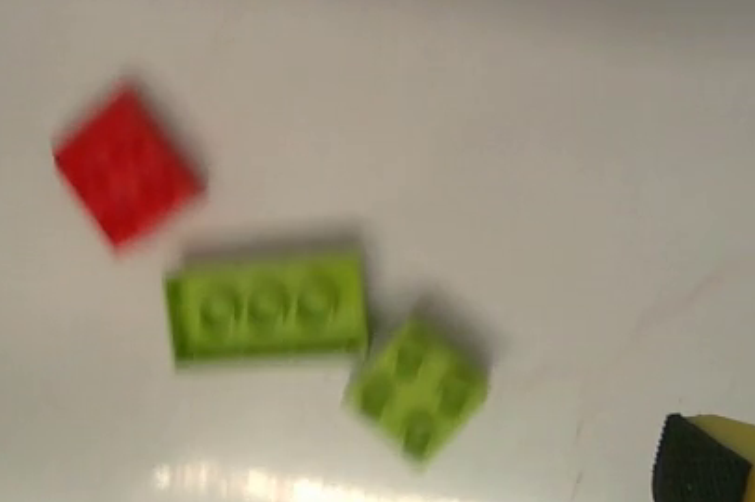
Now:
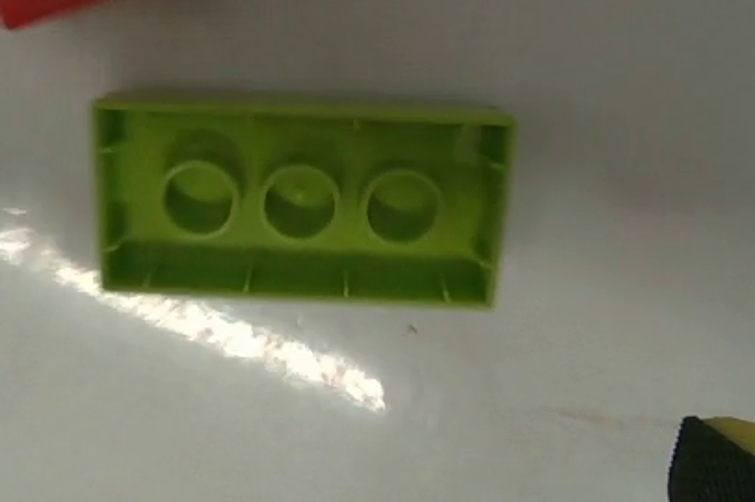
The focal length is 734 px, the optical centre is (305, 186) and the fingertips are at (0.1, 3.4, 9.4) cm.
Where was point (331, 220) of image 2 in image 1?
[279, 321]
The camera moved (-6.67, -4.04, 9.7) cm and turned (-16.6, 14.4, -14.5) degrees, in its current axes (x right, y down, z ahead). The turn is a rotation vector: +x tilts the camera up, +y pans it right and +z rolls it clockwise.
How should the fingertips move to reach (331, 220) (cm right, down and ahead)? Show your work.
Same point in image 1: (279, 321)
Lens distortion: small
Without the rotation = (279, 321) rotated by (16.6, -14.4, 14.5) degrees = (83, 73)
Parallax in x = 83 - 331 = -248 px
Pixels from centre = 83 - 305 = -222 px
Depth = (focal length * move right - pixels from centre * move ahead) / parallax = (734 * (-6.67) - (-222) * 9.7) / (-248) = (-4895.78 - (-2153.4)) / (-248) = -2742.38 / (-248) = 11.1 cm
Right of the camera = (x - centre x) * depth / focal length = (331 - 305) * 11.1 / 734 = 0.4 cm
Down from the camera = (y - centre y) * depth / focal length = (220 - 186) * 11.1 / 734 = 0.5 cm
Offset = (right, down, depth) - fingertips = (0.4, 0.5, 11.1) - (0.1, 3.4, 9.4) = (0.3, -2.9, 1.7) cm
Between the fingers? no
